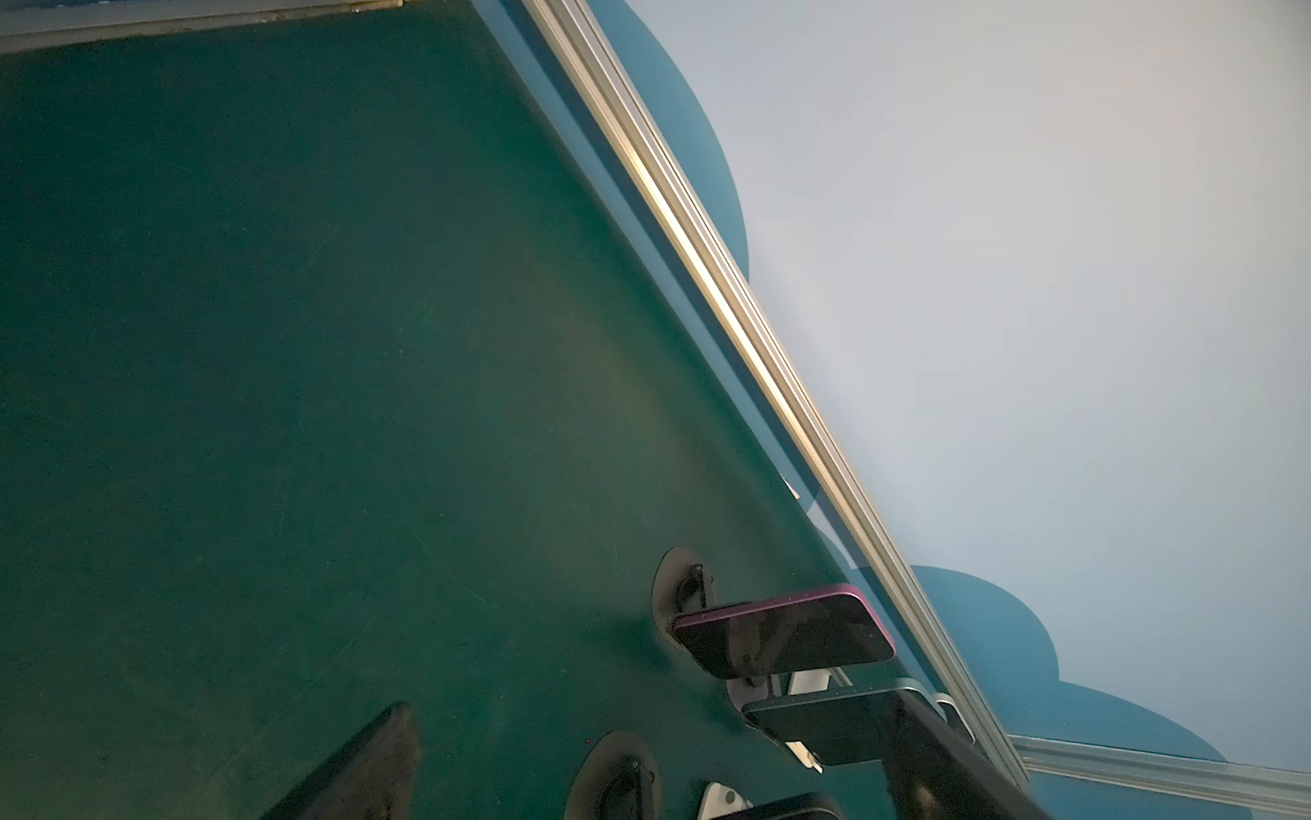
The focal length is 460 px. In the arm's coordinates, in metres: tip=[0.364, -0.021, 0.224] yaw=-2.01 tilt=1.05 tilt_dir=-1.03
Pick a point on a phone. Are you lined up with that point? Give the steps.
Phone: pixel (808, 630)
Where the gripper would land if it went straight down: (352, 671)
Gap right in the picture: about 0.232 m
Gap up in the picture: about 0.017 m
Picture right, in the arm's axes = (cos(yaw), sin(yaw)) = (cos(-2.01), sin(-2.01)) = (-0.425, -0.905)
Picture up, in the arm's axes = (-sin(yaw), cos(yaw)) = (0.905, -0.425)
Move = gap right * picture right + gap up * picture up = 0.232 * (-0.425, -0.905) + 0.017 * (0.905, -0.425) = (-0.083, -0.217) m
Goal = tip + move = (0.364, -0.021) + (-0.083, -0.217) = (0.281, -0.238) m
Length of the move = sqrt((-0.083)^2 + (-0.217)^2) = 0.232 m
Lined up (within 0.02 m)? 0.232 >= 0.02, so no
